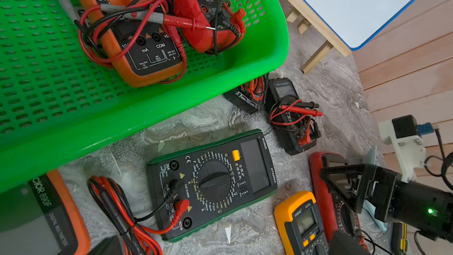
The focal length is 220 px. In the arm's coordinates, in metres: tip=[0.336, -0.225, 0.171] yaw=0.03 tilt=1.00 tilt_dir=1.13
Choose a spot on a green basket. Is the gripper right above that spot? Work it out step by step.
Green basket: pixel (18, 105)
Going straight down, the gripper lands at: (139, 227)
Offset right in the image ≈ -0.107 m
Offset up in the image ≈ 0.089 m
Image right, in the arm's axes = (cos(yaw), sin(yaw)) = (cos(0.03), sin(0.03)) = (1.000, 0.030)
Image up, in the arm's axes = (-sin(yaw), cos(yaw)) = (-0.030, 1.000)
Move = offset right × image right + offset up × image up = -0.107 × (1.000, 0.030) + 0.089 × (-0.030, 1.000) = (-0.110, 0.086) m
New position = tip + move = (0.336, -0.225) + (-0.110, 0.086) = (0.226, -0.139) m
Distance to move = √((-0.110)² + 0.086²) = 0.140 m
Lined up (within 0.02 m)? 0.140 ≥ 0.02, so no
